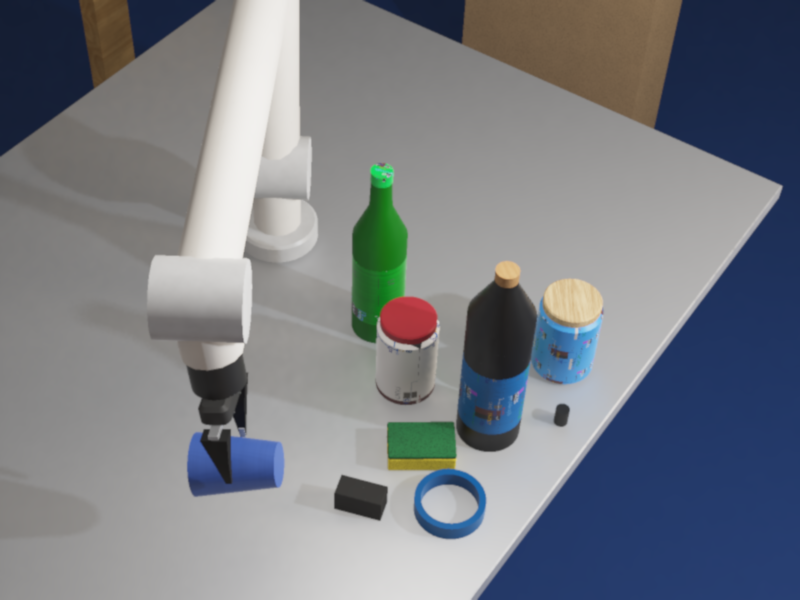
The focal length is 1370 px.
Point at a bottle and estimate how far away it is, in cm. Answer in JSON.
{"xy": [377, 255], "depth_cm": 184.6}
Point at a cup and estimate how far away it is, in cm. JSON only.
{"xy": [246, 464], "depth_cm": 160.3}
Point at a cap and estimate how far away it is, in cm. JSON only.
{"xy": [561, 415], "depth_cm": 186.9}
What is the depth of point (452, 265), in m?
2.09
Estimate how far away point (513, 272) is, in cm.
165.3
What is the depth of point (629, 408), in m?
2.96
